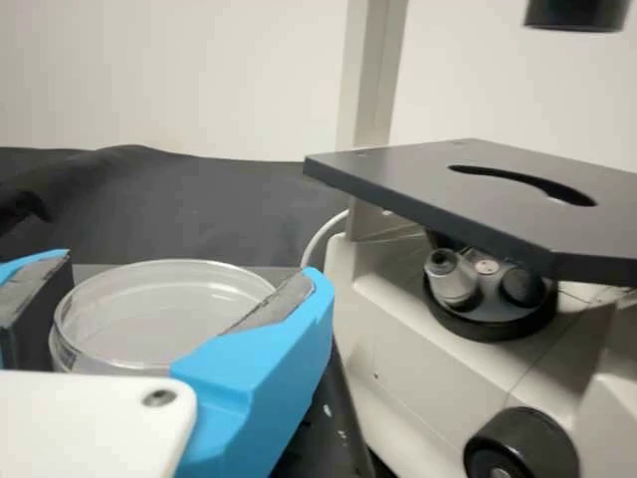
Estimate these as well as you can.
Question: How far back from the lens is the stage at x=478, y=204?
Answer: 202 mm, roughly.

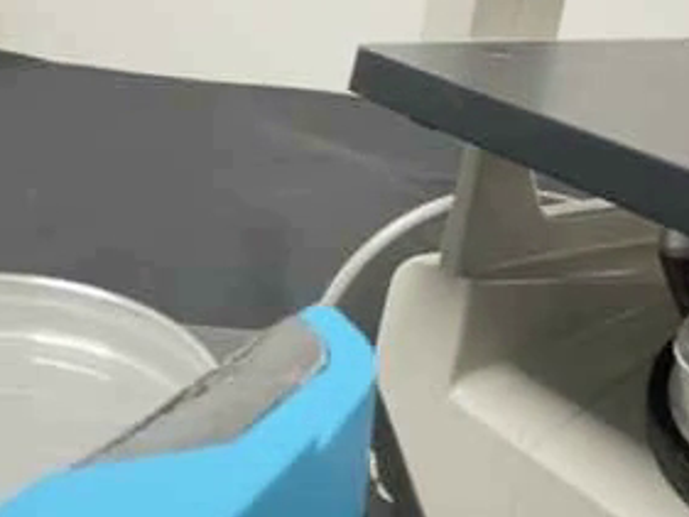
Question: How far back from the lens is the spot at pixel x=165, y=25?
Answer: 819 mm, roughly.

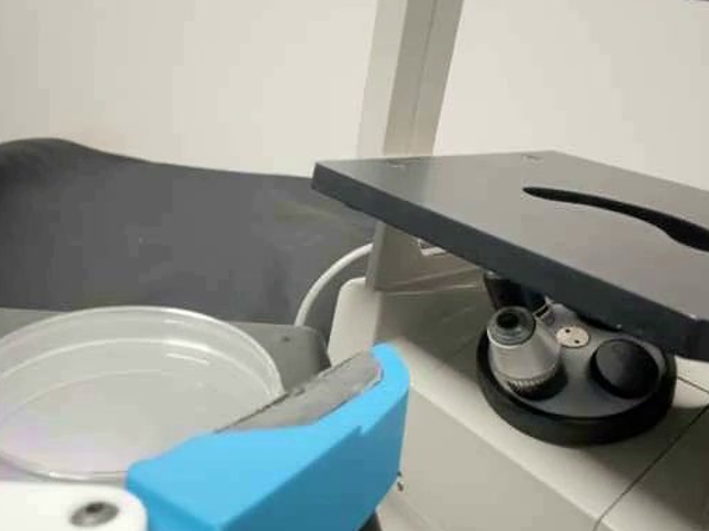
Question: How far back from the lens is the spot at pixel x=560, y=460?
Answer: 234 mm, roughly.

